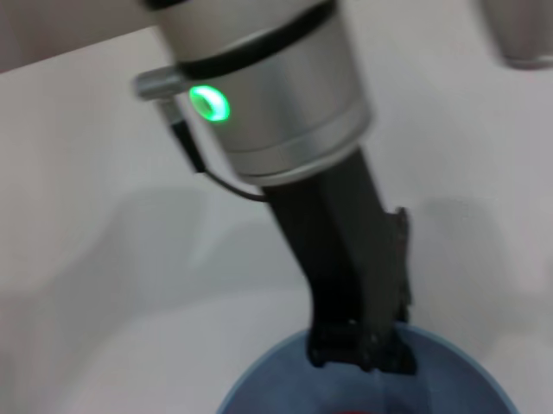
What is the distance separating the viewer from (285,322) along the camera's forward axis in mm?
399

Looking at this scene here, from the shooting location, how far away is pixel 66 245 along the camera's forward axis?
0.468 metres

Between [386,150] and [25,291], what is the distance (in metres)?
0.340

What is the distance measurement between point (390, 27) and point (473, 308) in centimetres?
34.6

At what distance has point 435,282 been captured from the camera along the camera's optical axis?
0.403 m

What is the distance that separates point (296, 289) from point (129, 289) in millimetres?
139

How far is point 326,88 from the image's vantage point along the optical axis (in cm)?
20.1

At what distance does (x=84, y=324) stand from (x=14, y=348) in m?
0.056

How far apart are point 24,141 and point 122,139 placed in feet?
0.354

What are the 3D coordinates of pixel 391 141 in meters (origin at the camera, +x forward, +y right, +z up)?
(0.493, 0.103, 0.063)

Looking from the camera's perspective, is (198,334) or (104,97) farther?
(104,97)

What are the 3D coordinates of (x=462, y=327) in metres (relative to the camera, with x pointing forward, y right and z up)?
(0.380, 0.130, -0.086)

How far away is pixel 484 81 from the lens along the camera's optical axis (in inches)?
20.64

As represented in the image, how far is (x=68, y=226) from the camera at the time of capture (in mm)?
481

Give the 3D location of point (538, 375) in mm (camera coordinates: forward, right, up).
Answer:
(354, 172, -112)

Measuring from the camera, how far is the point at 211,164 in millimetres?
506

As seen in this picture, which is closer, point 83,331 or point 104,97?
point 83,331

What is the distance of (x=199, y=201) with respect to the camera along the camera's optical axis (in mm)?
479

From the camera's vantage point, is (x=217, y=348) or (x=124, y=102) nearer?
(x=217, y=348)

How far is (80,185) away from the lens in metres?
0.509

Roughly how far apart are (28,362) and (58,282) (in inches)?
2.71
